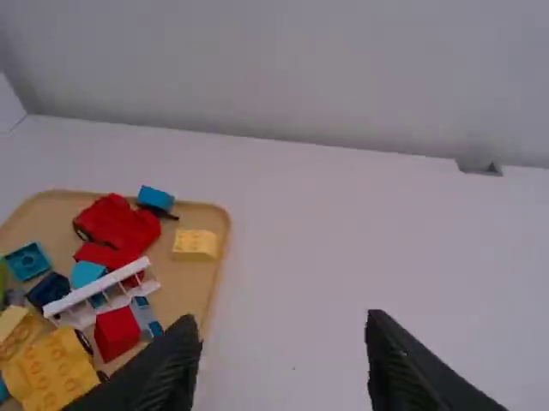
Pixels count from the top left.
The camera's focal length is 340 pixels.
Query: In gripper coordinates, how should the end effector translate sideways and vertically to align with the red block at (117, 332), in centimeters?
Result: 14.8 centimeters left, then 15.9 centimeters down
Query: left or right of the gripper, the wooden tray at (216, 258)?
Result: left
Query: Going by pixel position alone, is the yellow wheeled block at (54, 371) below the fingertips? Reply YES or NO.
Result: YES
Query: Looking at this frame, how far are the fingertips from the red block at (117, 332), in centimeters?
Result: approx. 26.3 centimeters
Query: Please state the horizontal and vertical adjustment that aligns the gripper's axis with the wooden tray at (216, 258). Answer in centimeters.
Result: 7.6 centimeters left, then 14.8 centimeters down
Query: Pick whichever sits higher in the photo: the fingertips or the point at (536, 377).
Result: the fingertips
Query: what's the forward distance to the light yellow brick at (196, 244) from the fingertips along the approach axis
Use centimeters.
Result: approx. 25.0 centimeters
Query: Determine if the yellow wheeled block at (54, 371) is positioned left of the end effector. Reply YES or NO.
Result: YES
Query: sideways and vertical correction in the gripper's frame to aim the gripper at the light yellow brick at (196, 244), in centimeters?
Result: 9.7 centimeters left, then 12.9 centimeters down
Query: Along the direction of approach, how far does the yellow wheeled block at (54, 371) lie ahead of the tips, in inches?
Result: approx. 4.7 inches
